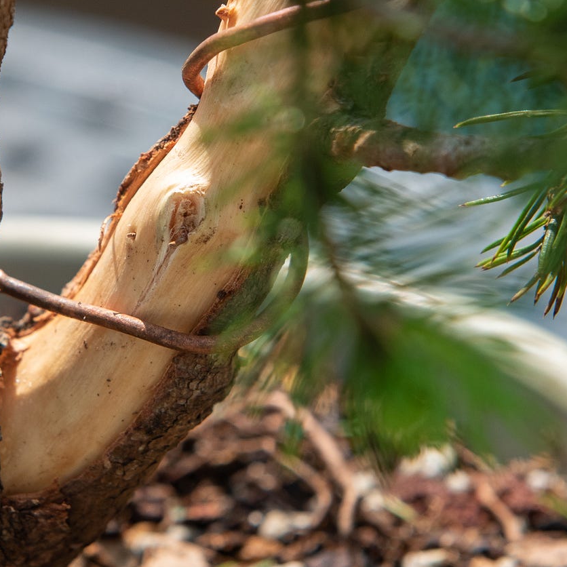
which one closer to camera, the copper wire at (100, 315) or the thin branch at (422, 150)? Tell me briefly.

The nearer one is the thin branch.

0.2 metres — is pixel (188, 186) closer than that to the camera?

nope

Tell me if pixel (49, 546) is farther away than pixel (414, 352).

yep

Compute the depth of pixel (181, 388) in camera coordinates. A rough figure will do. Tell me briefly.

That's 0.30 metres.

